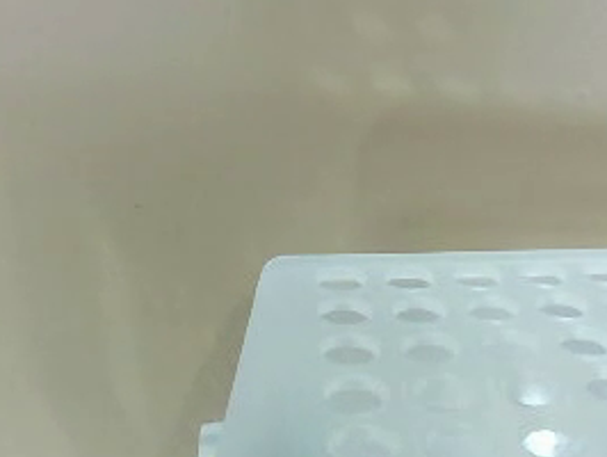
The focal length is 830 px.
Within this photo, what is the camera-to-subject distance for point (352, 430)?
10.3 centimetres

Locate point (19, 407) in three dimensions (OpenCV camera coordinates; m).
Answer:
(-0.070, 0.045, 0.195)

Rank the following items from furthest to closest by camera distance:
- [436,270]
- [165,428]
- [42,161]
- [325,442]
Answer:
[165,428] > [42,161] > [436,270] > [325,442]

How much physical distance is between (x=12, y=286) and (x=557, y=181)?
12.0 cm

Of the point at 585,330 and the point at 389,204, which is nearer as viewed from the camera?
the point at 585,330

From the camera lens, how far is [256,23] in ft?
0.494

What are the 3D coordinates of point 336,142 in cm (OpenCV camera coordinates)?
(0.7, -1.7, 16.1)

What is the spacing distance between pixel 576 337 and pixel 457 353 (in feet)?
0.062

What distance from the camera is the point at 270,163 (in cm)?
16.3

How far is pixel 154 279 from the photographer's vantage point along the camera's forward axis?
17.6 cm

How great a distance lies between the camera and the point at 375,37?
0.151 m

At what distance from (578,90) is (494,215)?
0.101 ft

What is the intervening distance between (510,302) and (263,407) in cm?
4.5

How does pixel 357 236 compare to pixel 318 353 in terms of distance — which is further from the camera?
pixel 357 236

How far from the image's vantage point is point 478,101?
0.512 feet

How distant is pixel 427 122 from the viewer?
15.8cm

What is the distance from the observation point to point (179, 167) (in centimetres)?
16.4

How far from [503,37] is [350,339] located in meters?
0.067

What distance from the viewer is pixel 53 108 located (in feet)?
0.523

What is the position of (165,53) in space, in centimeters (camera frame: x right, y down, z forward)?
(-2.6, -3.3, 15.4)

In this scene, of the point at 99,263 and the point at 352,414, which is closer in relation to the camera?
the point at 352,414

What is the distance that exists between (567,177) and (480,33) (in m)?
0.035

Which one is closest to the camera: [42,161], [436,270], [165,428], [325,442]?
[325,442]
